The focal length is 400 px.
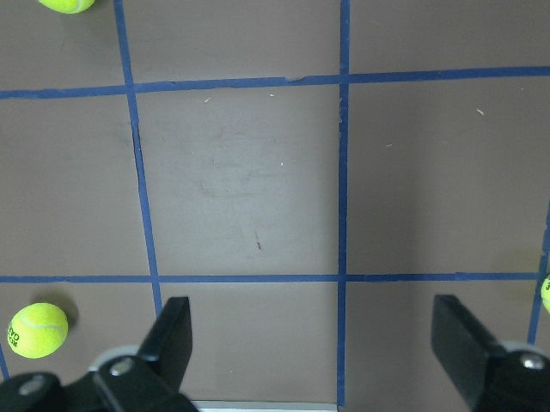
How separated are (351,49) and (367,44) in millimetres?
18

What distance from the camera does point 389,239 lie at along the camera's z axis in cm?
48.4

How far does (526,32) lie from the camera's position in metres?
0.41

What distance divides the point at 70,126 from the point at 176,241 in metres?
0.18

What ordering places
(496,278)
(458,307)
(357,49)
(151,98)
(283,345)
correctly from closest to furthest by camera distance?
(458,307) < (357,49) < (151,98) < (496,278) < (283,345)

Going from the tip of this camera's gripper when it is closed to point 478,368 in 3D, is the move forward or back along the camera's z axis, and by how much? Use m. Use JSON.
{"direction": "back", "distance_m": 0.049}

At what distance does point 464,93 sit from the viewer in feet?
1.42

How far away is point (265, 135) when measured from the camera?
1.504 feet

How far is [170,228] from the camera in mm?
498

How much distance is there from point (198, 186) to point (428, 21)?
31.0cm

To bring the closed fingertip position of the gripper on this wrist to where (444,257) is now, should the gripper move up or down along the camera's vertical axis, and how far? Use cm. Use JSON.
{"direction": "down", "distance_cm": 2.6}

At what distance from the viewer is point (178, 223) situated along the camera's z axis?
0.49 meters

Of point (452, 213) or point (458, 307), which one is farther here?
point (452, 213)

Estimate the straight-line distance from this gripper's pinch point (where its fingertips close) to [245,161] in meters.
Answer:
0.33

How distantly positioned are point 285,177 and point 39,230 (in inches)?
12.70

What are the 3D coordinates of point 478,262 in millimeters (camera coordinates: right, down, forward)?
(237, 70, 486)

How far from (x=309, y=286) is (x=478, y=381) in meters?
0.40

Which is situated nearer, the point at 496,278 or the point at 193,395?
the point at 496,278

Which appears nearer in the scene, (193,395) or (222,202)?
(222,202)

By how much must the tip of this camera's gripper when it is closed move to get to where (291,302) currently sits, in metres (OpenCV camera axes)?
(0.001, 0.087, 0.358)

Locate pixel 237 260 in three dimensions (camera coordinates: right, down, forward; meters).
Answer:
(-0.056, 0.070, 0.505)

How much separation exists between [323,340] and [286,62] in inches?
13.79

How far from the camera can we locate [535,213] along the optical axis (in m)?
0.46

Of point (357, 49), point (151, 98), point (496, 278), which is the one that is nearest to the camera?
point (357, 49)

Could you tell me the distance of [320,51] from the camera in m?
0.43

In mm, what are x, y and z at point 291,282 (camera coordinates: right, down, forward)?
(12, 99, 509)

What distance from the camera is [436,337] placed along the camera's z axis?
140 millimetres
